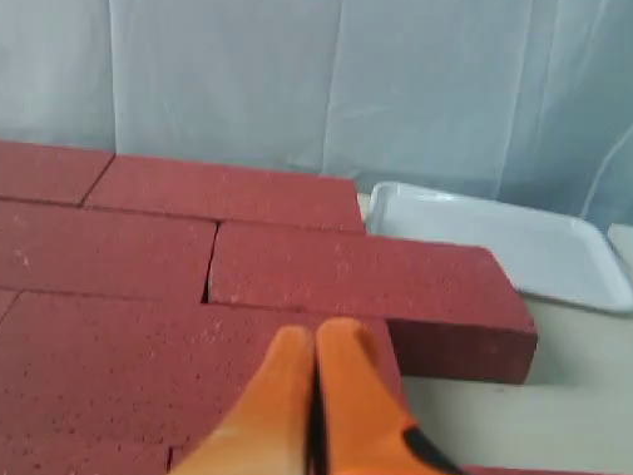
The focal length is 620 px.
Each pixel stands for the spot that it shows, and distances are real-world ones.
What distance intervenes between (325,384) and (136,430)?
0.245 metres

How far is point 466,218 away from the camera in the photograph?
0.687 meters

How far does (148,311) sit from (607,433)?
31.7cm

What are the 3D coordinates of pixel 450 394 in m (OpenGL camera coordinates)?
(0.094, -0.109, -0.439)

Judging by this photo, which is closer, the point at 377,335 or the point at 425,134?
the point at 377,335

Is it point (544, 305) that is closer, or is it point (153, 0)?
point (544, 305)

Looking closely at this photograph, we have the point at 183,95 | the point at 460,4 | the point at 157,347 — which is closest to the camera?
the point at 157,347

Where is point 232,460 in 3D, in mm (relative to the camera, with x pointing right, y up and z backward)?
(-10, -26, -74)

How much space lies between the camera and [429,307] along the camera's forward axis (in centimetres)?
43.9

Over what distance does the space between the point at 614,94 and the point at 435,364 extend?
1.401 ft

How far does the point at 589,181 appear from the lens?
0.739 meters

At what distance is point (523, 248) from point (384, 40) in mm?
265

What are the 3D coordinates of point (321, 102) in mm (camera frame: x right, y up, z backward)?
(6, 154, -695)

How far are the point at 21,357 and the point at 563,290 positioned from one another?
457 millimetres

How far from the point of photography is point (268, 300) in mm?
422

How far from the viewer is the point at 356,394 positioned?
0.298ft

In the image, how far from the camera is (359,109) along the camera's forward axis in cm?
69.8

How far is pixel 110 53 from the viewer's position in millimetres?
676

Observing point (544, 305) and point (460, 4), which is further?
point (460, 4)

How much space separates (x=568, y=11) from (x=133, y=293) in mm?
525

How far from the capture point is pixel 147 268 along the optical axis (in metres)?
0.437

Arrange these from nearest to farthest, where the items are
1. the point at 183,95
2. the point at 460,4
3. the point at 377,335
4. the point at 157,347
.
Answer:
1. the point at 157,347
2. the point at 377,335
3. the point at 460,4
4. the point at 183,95

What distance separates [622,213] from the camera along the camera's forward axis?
76.1 cm
